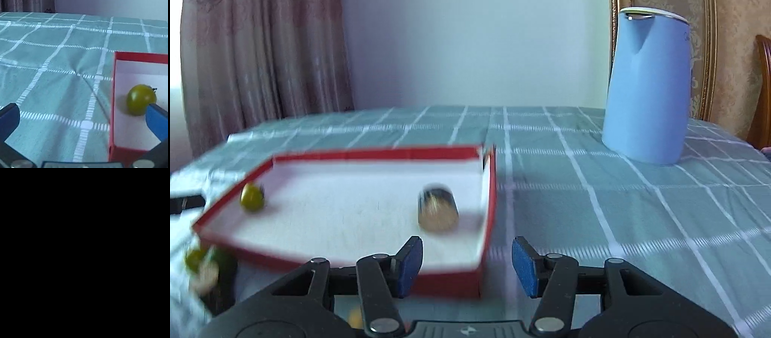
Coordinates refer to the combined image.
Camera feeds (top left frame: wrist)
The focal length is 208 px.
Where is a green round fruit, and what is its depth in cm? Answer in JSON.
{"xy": [140, 99], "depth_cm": 22.0}
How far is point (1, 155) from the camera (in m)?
0.065
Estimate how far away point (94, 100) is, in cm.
26.0
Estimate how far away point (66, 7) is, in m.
1.345
